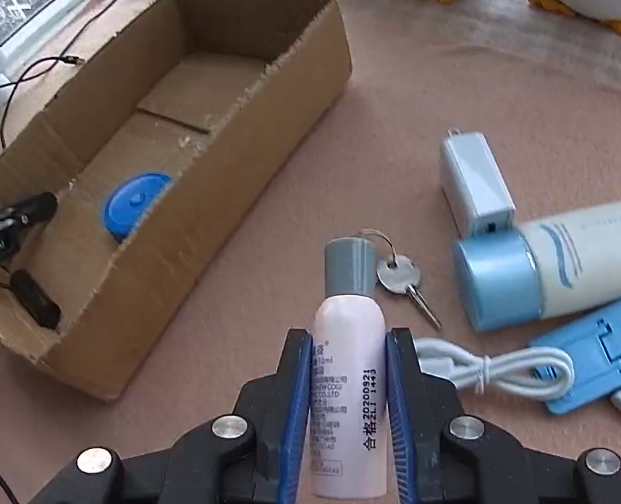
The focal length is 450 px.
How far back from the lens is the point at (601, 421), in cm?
Maybe 15.4 centimeters.
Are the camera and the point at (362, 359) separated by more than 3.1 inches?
Yep.
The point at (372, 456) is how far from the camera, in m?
I'd say 0.101 meters.
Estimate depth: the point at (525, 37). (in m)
Estimated at 0.282 meters.
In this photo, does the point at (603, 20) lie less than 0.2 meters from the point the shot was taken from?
Nope.
